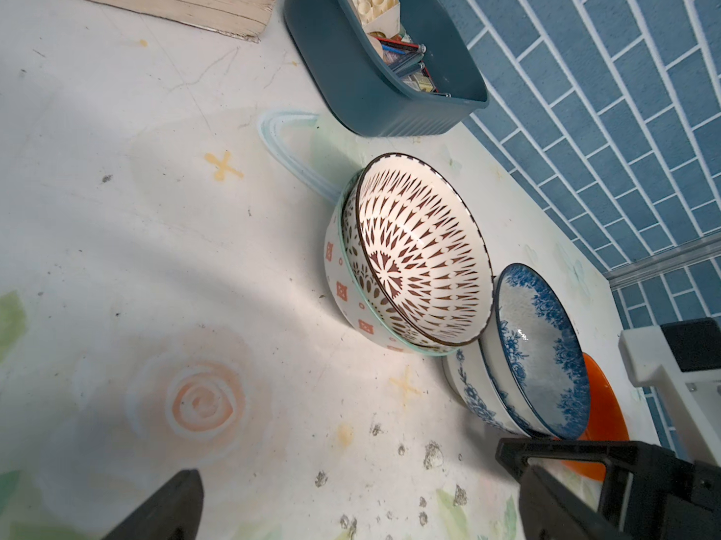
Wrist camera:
<question>How far does the camera sit from point column 594, row 222? (Unit: millimeters) Return JSON.</question>
<answer>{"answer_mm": 721}</answer>
<question>Which is closest to the camera between point column 546, row 6 and point column 154, row 369? Return JSON.</question>
<answer>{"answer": "point column 154, row 369"}</answer>
<question>Which of point column 145, row 24 and point column 334, row 471 is the camera farther from? Return JSON.</question>
<answer>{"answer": "point column 145, row 24"}</answer>
<question>Taking 100 mm as the threshold, is point column 211, row 151 beyond it from the camera? Return JSON.</question>
<answer>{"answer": true}</answer>
<question>At what distance from the camera does point column 50, row 292 appear? (Unit: millimeters) Return JSON.</question>
<answer>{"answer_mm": 133}</answer>
